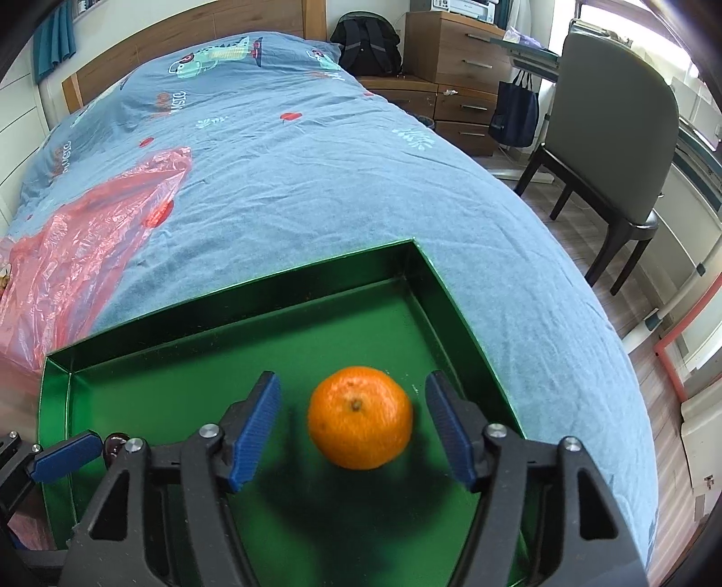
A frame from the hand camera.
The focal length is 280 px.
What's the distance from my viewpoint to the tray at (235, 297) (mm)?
approximately 149 mm
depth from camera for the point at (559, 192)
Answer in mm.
approximately 1237 mm
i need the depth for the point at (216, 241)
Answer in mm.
approximately 204 mm
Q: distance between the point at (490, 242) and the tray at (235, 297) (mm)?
approximately 189 mm
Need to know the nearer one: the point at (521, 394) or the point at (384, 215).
the point at (521, 394)
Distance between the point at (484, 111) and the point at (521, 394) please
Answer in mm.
approximately 1603 mm
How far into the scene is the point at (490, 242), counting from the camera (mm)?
approximately 199 mm
